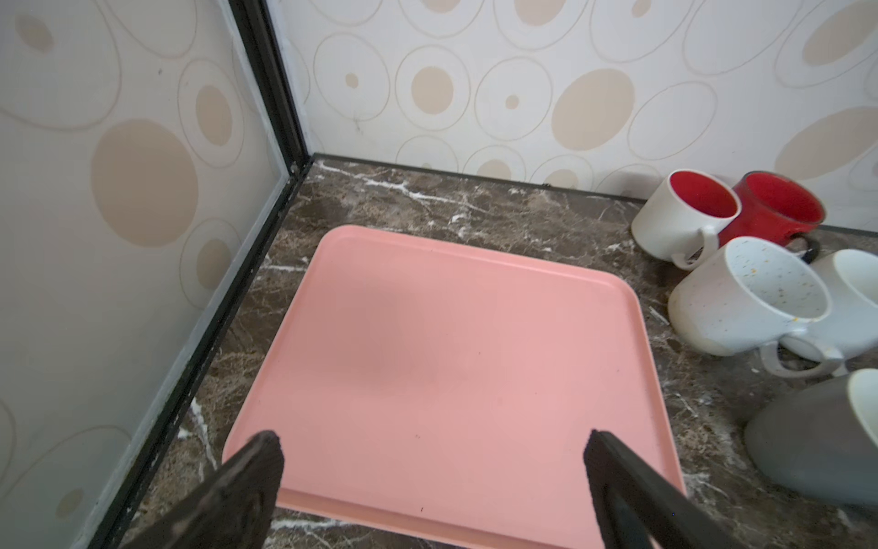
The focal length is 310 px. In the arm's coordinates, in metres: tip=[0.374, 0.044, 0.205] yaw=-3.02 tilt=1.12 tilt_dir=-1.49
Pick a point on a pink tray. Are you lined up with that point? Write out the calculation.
Pink tray: pixel (452, 361)
Going straight down, the gripper lands at: (415, 499)
Gap right in the image ~ 0.035 m
Gap up in the image ~ 0.108 m
Image right, in the arm's axes = (cos(yaw), sin(yaw)) = (cos(-3.02), sin(-3.02)) = (-0.993, -0.121)
Image up, in the arm's axes = (-sin(yaw), cos(yaw)) = (0.121, -0.993)
Move = gap right * image right + gap up * image up = 0.035 * (-0.993, -0.121) + 0.108 * (0.121, -0.993) = (-0.022, -0.111) m
New position = tip + move = (0.374, 0.044) + (-0.022, -0.111) = (0.352, -0.067) m
Distance to move = sqrt((-0.022)**2 + (-0.111)**2) = 0.113 m
Lined up (within 0.02 m)? 0.113 >= 0.02, so no
